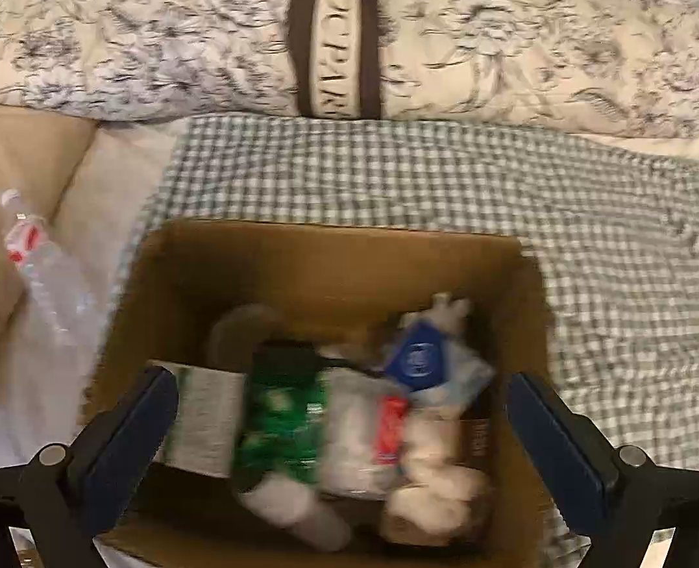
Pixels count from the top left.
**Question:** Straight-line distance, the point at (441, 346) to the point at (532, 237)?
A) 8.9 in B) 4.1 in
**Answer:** A

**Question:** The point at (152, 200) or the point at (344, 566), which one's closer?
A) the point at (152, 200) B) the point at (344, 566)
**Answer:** B

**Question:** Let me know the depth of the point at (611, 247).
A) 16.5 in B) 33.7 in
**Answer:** A

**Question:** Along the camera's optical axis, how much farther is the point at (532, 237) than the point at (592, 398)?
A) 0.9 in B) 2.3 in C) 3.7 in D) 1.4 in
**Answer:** C

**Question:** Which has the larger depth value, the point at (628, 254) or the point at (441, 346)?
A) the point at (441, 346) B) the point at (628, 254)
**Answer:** B

